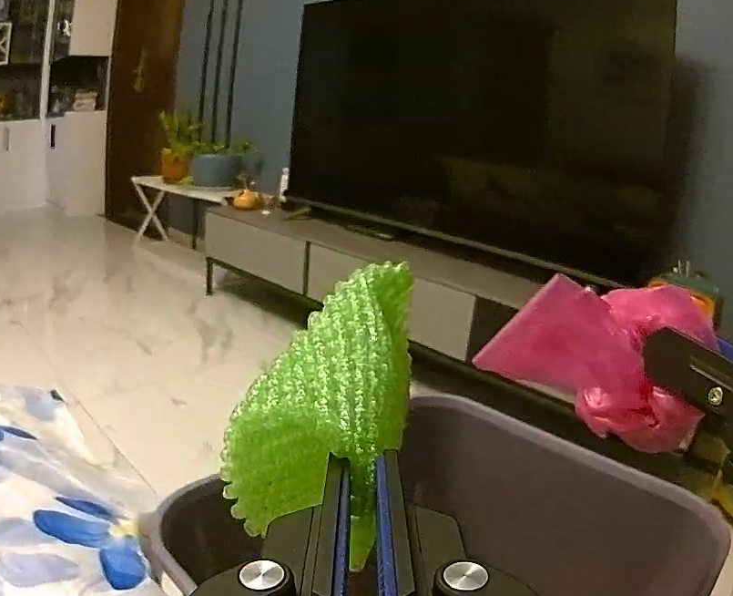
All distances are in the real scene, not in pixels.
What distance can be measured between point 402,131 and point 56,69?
366.0cm

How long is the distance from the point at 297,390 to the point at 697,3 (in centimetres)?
167.7

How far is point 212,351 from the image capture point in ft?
6.016

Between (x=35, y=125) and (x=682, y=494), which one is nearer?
(x=682, y=494)

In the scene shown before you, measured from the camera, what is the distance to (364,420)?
0.128 meters

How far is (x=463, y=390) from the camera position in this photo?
169.5 cm

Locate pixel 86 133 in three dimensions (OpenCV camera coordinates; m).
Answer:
(-2.221, -1.341, 3.896)

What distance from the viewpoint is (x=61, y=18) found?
3.688 meters

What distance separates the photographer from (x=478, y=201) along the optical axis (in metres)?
1.680

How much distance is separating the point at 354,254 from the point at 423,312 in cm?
32.0

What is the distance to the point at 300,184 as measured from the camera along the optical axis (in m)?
2.214

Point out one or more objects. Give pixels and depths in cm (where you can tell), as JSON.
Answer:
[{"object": "grey trash bin", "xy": [562, 491], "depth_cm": 31.2}, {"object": "green foam net sleeve", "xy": [325, 395]}]

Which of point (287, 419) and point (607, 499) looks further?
point (607, 499)

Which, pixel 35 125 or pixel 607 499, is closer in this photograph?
pixel 607 499

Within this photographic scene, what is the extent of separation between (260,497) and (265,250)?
1.943 m

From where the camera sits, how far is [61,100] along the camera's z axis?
3.896 meters

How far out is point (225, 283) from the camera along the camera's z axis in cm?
253.1

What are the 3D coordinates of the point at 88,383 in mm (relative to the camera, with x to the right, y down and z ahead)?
(-838, 246, 1514)
